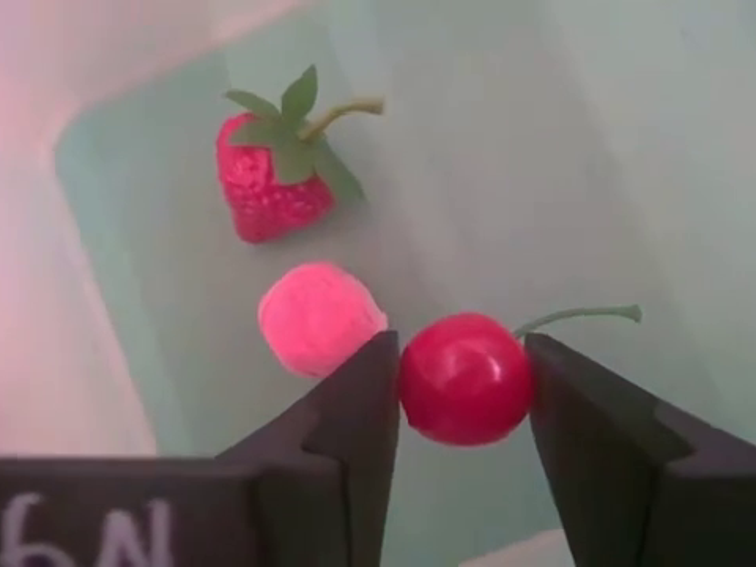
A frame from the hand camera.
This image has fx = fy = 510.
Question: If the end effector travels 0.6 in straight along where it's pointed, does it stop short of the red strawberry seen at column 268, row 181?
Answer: Yes.

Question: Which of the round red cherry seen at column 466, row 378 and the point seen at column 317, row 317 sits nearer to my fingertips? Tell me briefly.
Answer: Looks like the round red cherry.

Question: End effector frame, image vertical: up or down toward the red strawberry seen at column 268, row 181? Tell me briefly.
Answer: Shift up.

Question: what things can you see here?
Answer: i can see a strawberry, a round pink thing, a red cherry with a stem and dark gripper jaws, over a pale green surface.

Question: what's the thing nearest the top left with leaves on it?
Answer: a red strawberry

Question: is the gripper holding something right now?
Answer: yes, there's something between its jaws.

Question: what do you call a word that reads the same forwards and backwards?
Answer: a palindrome

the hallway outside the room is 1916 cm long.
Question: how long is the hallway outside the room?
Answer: 1916 cm

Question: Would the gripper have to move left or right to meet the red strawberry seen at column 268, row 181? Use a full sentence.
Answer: For the red strawberry seen at column 268, row 181, it's left.

